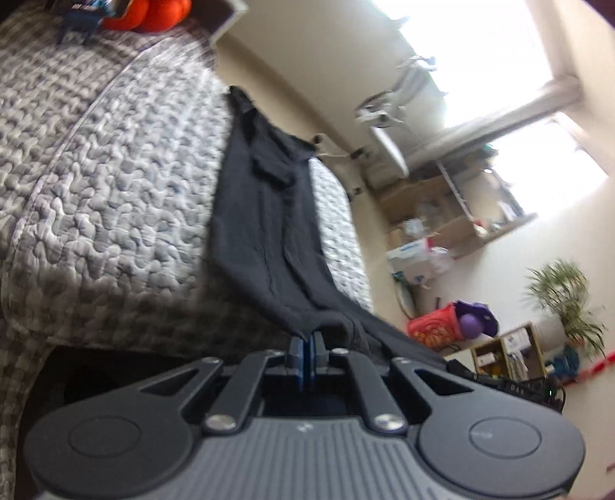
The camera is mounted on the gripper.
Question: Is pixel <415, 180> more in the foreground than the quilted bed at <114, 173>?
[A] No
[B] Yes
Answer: A

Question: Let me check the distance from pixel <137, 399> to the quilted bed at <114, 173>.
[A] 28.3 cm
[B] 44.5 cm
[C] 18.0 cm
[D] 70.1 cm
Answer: A

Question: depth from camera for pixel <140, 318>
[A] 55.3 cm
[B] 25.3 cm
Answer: B

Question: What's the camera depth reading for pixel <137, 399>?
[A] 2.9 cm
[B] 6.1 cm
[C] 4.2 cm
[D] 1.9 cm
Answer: B

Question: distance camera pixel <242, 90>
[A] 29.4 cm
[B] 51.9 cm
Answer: B

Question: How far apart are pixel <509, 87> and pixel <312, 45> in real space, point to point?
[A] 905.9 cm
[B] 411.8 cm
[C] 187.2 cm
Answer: C

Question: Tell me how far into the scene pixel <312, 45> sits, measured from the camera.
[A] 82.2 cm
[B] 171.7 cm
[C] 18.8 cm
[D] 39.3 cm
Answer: B

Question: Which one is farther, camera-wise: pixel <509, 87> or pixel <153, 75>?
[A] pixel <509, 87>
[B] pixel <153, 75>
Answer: A

